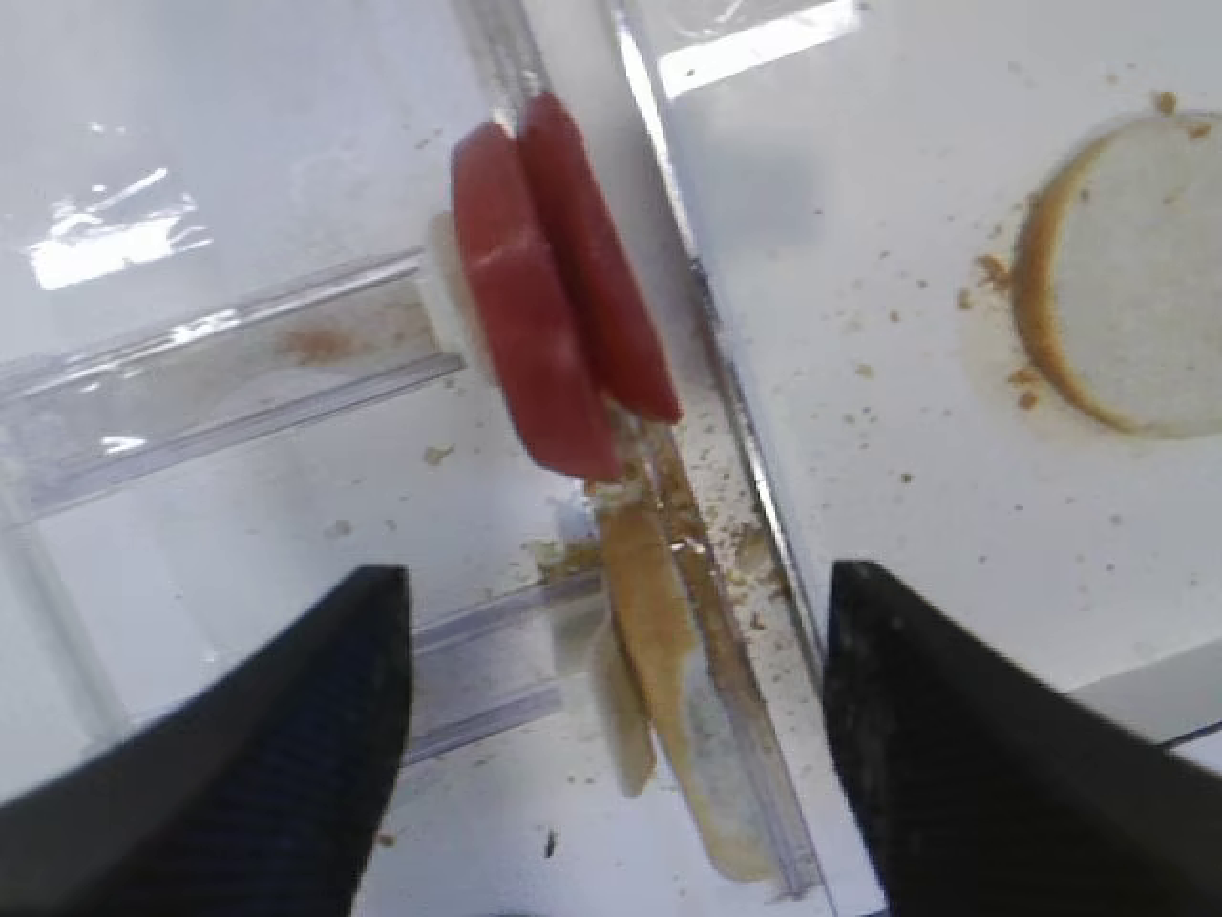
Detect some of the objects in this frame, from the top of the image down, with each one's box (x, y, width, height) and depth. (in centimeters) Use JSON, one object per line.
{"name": "clear plastic container", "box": [0, 0, 817, 894], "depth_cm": 25.2}
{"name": "round bread slice", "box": [1014, 113, 208, 324], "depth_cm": 26.0}

